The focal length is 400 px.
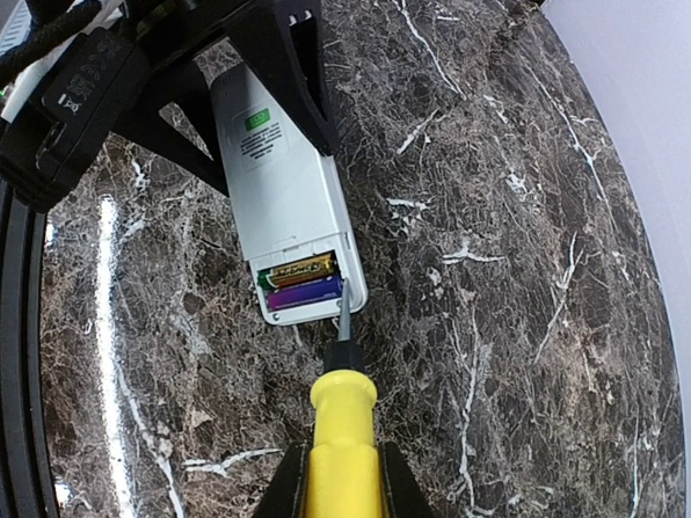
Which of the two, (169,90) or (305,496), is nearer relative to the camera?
(305,496)

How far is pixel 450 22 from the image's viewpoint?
0.47 meters

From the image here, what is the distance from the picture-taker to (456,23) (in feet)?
1.55

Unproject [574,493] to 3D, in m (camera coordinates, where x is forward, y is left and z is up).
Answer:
(0.312, -0.235, -0.240)

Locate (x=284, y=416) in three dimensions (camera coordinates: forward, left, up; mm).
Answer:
(274, 45, -116)

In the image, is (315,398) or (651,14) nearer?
(315,398)

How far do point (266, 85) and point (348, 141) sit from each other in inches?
8.90

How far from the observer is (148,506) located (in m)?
0.23

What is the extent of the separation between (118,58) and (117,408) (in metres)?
0.25

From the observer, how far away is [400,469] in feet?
0.25

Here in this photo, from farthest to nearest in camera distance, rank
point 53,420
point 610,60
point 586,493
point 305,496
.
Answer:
point 610,60
point 586,493
point 53,420
point 305,496

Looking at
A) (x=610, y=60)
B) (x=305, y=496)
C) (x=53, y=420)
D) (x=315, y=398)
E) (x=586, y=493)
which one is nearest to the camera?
(x=305, y=496)

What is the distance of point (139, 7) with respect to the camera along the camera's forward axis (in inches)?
4.55

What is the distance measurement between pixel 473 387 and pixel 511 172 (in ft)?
0.78

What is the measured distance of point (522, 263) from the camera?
0.37m

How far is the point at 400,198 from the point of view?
1.168ft

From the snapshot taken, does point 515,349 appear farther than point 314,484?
Yes

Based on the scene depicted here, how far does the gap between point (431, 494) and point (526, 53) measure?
582 mm

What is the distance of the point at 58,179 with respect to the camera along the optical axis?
0.08 meters

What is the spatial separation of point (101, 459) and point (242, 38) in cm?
28.5

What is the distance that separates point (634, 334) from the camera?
15.47 inches

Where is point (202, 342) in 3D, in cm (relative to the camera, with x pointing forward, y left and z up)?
(27.5, 10.5, -6.1)

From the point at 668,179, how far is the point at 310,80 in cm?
55.3
